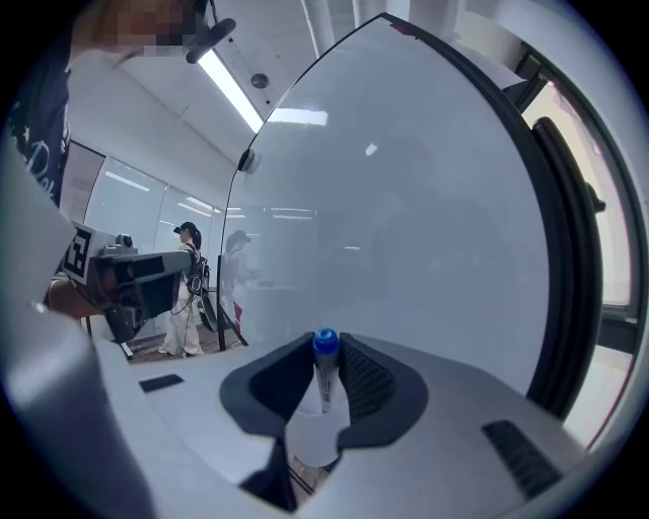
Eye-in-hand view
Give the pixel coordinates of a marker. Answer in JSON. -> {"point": [326, 366]}
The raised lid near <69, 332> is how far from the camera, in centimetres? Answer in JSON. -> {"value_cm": null}
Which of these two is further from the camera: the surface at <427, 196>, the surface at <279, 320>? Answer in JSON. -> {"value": "surface at <279, 320>"}
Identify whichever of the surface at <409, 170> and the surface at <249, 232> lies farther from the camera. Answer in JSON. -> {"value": "surface at <249, 232>"}
